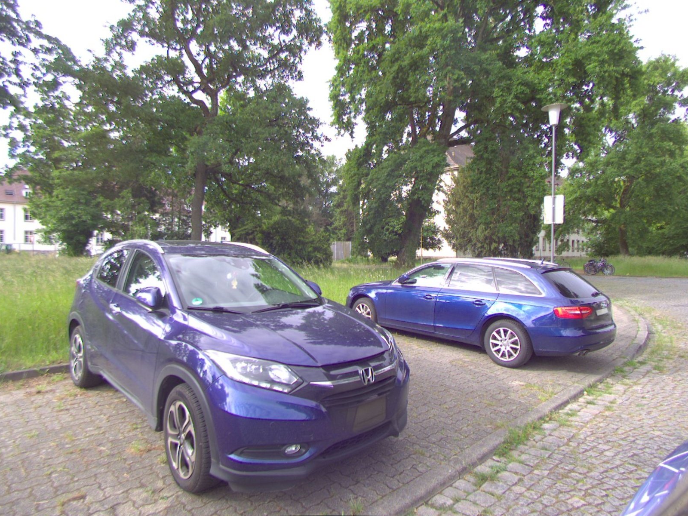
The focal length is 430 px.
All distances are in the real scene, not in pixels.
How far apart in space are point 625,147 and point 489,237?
19.7 meters

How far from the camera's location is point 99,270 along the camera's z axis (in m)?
4.59

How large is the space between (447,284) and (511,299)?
43.0 inches

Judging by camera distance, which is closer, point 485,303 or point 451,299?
point 485,303

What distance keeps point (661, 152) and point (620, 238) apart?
49.9ft

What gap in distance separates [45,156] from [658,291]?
49.9m

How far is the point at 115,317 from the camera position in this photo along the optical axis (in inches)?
146

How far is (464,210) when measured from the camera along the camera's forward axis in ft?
136

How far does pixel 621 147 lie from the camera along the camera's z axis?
47117 millimetres

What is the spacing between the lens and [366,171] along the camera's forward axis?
93.8ft

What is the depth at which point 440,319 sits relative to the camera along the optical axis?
22.2 feet

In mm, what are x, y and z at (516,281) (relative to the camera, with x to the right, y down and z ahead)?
(2533, 331, 6364)

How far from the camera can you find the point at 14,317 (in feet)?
18.2

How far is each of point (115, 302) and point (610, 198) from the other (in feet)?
181

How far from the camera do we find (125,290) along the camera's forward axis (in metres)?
3.84

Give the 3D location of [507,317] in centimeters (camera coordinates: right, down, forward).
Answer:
(229, 81, 607)

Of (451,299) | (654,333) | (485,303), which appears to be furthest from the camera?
(654,333)

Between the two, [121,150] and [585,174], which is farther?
[585,174]

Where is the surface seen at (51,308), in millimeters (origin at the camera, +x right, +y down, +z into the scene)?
(-4260, 705, 6078)

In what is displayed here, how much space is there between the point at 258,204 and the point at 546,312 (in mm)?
24977

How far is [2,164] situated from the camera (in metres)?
39.3

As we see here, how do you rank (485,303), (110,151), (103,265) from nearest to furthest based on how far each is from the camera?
(103,265)
(485,303)
(110,151)

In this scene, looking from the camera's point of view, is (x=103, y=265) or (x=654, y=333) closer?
(x=103, y=265)
